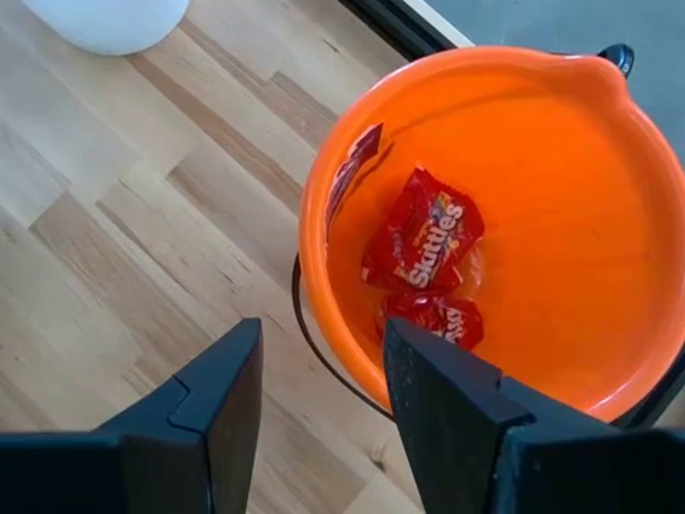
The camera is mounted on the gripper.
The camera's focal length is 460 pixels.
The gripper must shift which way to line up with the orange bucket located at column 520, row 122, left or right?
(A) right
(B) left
(A) right
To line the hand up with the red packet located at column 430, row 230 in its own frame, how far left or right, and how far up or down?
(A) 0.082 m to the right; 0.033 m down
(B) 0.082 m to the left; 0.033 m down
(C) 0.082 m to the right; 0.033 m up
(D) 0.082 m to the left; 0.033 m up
(A) 0.082 m to the right; 0.033 m down
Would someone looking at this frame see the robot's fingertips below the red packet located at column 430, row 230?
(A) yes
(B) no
(A) yes
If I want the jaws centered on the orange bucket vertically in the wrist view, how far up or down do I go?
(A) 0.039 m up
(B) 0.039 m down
(A) 0.039 m up
